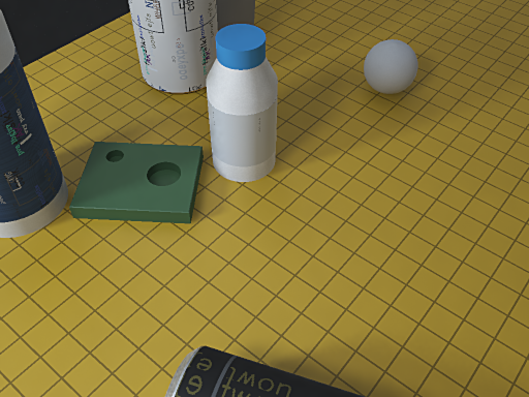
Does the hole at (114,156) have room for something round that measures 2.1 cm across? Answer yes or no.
No.
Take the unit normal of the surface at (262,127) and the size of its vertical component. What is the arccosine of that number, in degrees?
90
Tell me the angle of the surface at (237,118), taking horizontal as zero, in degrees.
90
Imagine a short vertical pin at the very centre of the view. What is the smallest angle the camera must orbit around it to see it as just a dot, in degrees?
42
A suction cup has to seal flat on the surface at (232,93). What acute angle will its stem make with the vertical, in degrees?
64
